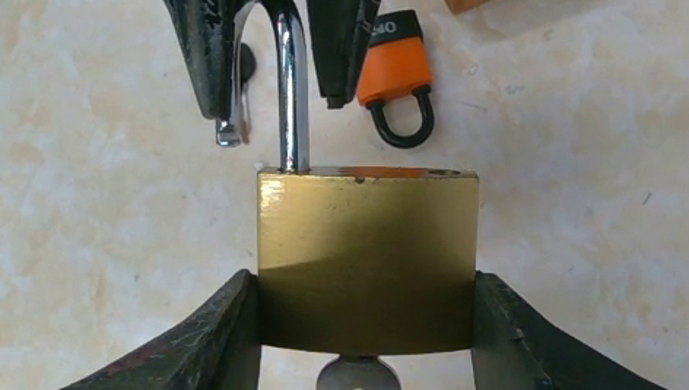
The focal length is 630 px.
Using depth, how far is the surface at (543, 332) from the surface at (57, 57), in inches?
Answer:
14.6
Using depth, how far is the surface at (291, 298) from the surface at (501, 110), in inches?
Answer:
9.4
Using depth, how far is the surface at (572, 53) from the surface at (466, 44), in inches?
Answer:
2.3
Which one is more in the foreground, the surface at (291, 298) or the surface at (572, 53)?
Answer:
surface at (291, 298)
